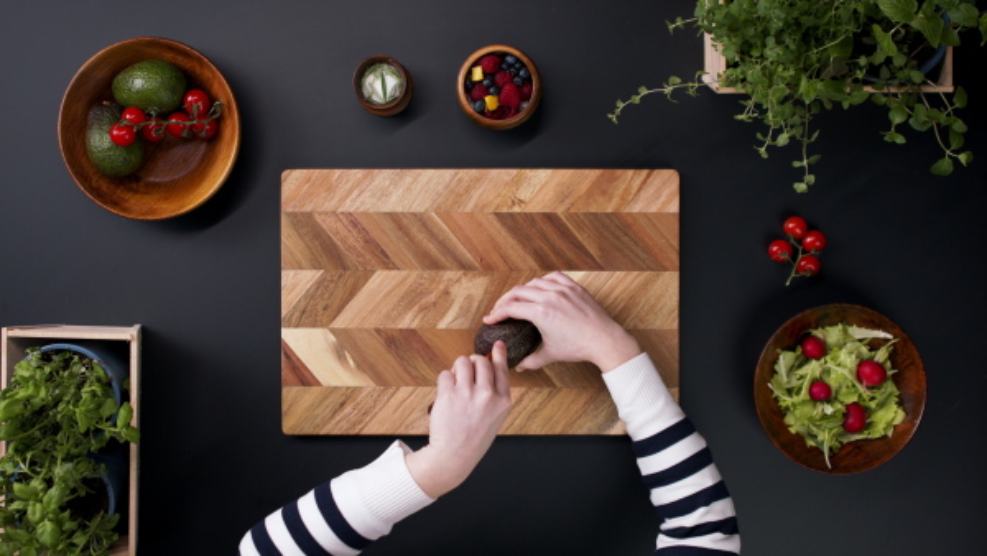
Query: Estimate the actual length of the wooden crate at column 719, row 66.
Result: about 27.0cm
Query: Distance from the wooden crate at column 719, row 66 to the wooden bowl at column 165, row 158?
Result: about 62.0cm
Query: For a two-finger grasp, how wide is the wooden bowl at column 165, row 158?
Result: about 20.1cm
